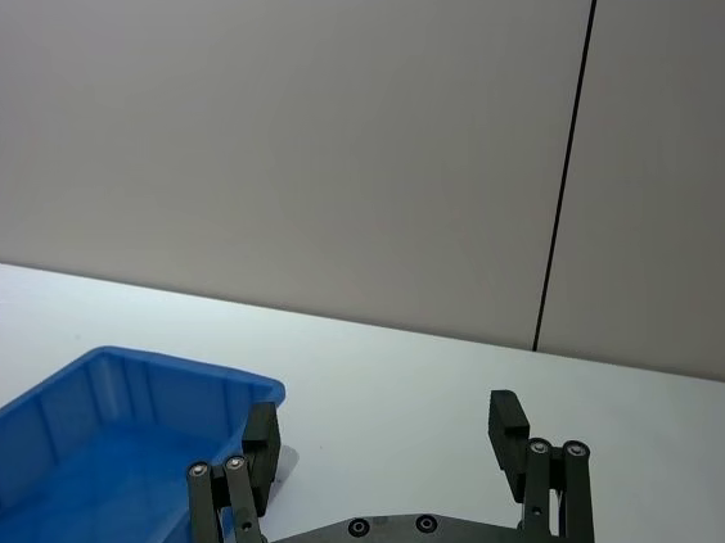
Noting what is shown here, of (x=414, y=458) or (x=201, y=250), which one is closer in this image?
(x=414, y=458)

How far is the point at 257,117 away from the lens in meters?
0.58

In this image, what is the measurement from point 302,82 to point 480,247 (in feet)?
0.87

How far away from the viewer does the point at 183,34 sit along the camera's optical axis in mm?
576

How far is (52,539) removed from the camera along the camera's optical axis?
332 mm

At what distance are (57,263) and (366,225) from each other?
0.50 metres

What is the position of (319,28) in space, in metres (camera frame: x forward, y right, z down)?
(0.528, -0.044, -0.252)

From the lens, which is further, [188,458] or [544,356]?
[544,356]

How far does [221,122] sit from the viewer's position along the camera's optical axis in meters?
0.60

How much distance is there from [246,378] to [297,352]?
6.82 inches

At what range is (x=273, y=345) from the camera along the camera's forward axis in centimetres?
57.6

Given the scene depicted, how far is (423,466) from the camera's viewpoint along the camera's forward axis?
40.6cm

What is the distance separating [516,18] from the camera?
46.8 centimetres

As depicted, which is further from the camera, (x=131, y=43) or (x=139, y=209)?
(x=139, y=209)

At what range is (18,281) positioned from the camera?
0.72 m

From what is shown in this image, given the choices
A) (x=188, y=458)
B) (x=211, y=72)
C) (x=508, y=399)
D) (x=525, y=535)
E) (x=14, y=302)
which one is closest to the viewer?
(x=525, y=535)

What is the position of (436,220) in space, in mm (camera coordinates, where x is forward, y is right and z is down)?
(562, 82, -57)

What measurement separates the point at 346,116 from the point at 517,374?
0.33m

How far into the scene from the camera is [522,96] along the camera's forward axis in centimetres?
49.0

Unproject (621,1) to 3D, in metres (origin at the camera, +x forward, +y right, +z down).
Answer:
(0.437, 0.225, -0.234)

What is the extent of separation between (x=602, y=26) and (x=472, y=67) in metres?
0.12

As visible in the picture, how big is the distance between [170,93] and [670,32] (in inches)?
20.64

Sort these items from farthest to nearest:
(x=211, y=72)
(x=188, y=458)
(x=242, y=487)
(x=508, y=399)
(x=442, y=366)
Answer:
1. (x=211, y=72)
2. (x=442, y=366)
3. (x=188, y=458)
4. (x=508, y=399)
5. (x=242, y=487)
